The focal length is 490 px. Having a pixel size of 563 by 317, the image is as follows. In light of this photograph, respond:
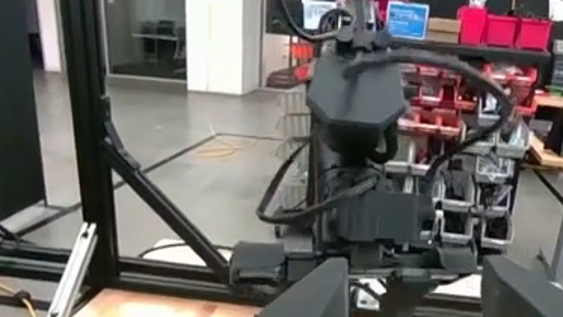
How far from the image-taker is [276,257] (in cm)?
33.6

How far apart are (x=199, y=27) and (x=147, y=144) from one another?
1.922 m

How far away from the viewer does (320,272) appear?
0.092 meters

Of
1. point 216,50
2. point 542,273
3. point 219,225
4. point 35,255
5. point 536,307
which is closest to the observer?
point 536,307

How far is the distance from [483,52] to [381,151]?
6.743ft

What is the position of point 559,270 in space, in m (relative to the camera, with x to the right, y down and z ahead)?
(1.579, 0.638, 2.526)

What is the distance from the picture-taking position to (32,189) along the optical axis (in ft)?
11.326

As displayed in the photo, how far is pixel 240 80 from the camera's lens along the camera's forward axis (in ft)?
19.548

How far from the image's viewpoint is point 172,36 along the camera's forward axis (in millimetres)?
6040

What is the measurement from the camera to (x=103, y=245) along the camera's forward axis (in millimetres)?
787

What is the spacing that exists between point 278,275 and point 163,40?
19.906 ft

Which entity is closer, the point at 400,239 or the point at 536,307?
the point at 536,307

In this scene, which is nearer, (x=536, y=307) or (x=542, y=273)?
(x=536, y=307)

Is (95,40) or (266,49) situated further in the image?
(266,49)

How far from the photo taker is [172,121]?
5.364 meters

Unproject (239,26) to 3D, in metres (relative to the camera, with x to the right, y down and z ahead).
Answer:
(-0.452, -1.504, 5.866)

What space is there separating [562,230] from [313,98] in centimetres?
275.1

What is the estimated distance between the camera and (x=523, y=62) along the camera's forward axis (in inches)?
83.59

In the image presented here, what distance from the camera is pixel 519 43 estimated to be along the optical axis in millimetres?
2132

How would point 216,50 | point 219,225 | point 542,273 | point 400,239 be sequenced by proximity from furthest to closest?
point 216,50 → point 219,225 → point 542,273 → point 400,239

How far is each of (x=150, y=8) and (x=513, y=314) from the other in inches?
251.69

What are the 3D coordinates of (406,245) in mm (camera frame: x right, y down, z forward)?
(91, 63, 341)

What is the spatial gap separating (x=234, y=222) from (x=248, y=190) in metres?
0.601
